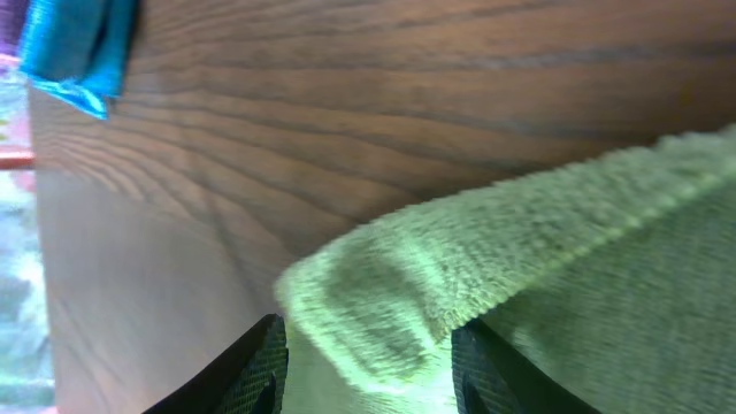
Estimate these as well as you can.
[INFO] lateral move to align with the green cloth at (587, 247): right: 4.5 cm
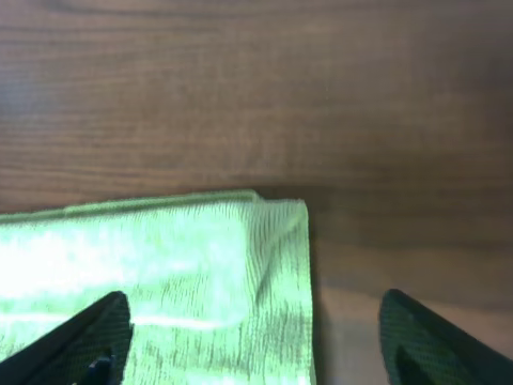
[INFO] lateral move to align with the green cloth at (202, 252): left: 2.5 cm
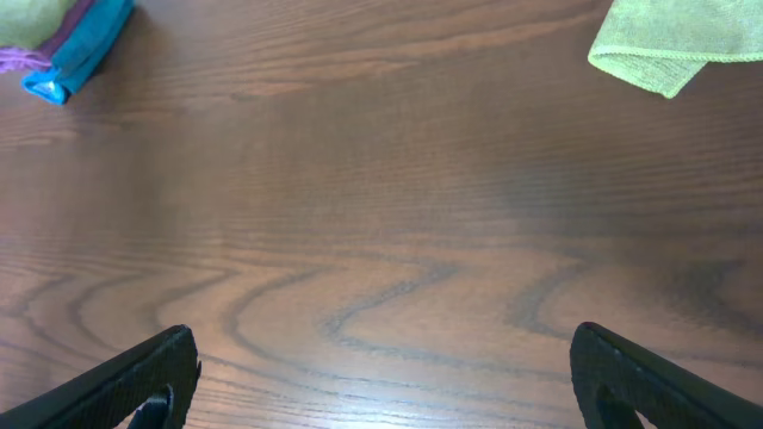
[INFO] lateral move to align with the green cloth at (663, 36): right: 19.4 cm
